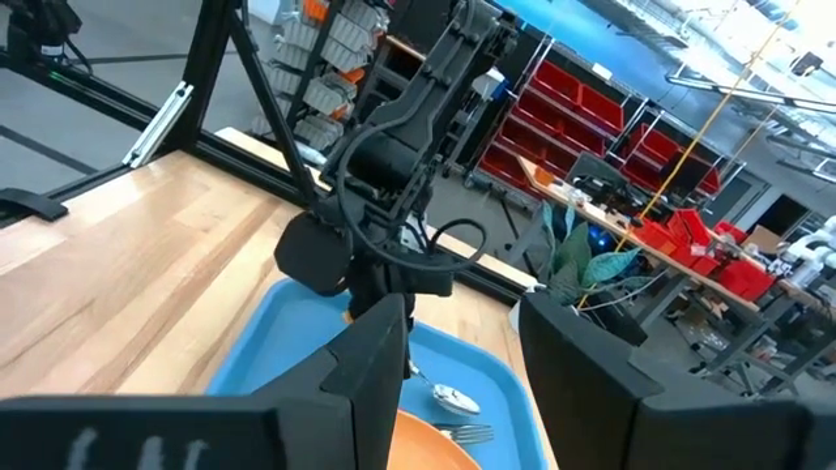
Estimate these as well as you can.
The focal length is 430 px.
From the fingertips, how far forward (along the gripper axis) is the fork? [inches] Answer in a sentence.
The remaining forward travel before the fingers are even with the fork is 9.7 inches.
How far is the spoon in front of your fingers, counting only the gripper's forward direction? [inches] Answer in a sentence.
The gripper's remaining advance to be level with the spoon is 10.7 inches.
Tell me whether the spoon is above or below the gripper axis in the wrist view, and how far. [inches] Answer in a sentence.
Measured in the wrist cam image, the spoon's vertical distance from the end effector's aim line is 10.6 inches down.
